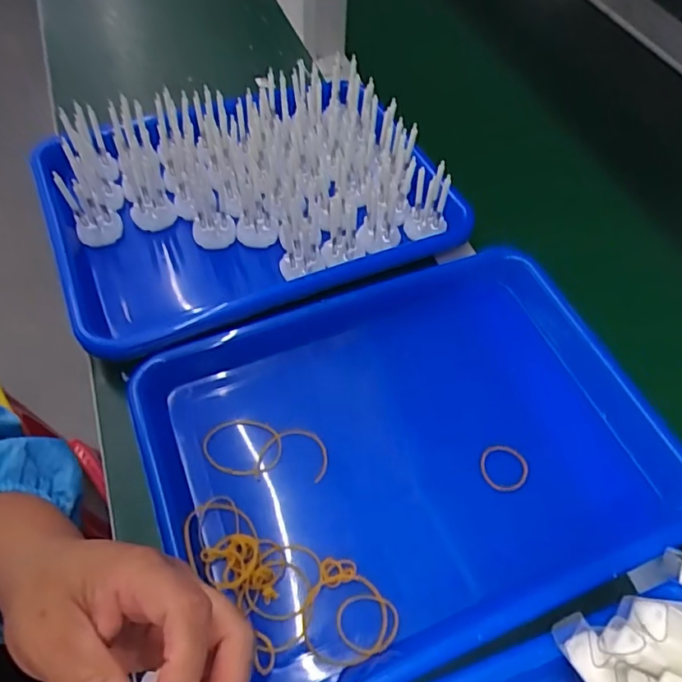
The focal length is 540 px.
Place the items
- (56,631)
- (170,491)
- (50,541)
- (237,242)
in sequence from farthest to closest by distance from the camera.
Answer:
(237,242) → (170,491) → (50,541) → (56,631)

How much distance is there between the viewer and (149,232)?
1.492ft

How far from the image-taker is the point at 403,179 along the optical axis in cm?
50.6

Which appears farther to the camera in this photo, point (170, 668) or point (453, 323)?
point (453, 323)

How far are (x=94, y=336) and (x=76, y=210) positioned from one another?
0.118 meters

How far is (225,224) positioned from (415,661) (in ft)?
1.119

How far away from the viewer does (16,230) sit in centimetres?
126.7

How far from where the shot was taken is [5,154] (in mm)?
1162

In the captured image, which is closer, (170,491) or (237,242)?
(170,491)

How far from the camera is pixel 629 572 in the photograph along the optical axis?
32.3 cm

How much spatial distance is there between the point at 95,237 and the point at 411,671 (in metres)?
0.386

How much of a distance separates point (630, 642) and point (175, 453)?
11.24 inches

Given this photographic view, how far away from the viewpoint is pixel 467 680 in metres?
0.287

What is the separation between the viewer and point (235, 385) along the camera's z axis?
1.324 ft

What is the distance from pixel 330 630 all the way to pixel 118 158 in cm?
41.1

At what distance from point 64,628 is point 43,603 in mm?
14

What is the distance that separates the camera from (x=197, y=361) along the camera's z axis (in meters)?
0.391

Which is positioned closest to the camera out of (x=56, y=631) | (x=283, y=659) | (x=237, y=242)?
(x=56, y=631)

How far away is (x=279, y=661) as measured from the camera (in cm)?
30.8

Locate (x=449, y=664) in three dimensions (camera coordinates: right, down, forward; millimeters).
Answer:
(58, 173, 291)

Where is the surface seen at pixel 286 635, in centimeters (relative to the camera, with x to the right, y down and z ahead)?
(-3.2, 17.1, 31.5)

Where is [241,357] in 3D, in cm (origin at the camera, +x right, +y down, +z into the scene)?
(-7.3, 1.2, 40.0)
